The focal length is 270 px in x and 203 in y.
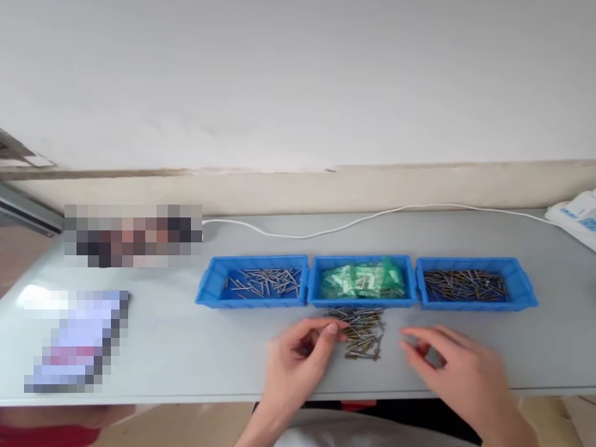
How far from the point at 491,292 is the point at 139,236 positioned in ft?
1.84

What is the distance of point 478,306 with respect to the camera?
307 mm

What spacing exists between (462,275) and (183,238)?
46.9 centimetres

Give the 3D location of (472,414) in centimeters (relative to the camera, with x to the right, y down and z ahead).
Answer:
(16.1, 23.9, 20.2)

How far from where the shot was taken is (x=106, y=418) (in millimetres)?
924

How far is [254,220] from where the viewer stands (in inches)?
22.07

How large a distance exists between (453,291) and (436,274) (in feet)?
0.14

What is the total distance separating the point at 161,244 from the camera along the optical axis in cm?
50.0

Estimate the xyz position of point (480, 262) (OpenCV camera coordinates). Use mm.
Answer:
(268, 75, 348)

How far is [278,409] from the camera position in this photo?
0.26m

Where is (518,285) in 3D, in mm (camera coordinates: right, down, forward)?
(306, 114, 313)

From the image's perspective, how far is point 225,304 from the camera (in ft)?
1.29

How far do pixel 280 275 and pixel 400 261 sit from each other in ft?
0.63

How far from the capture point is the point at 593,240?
35.7 centimetres

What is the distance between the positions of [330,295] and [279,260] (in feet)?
0.36

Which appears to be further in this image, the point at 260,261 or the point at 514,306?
the point at 260,261

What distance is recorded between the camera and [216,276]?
0.43 meters

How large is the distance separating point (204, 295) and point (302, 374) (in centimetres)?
19.9

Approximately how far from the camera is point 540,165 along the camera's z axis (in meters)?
0.40
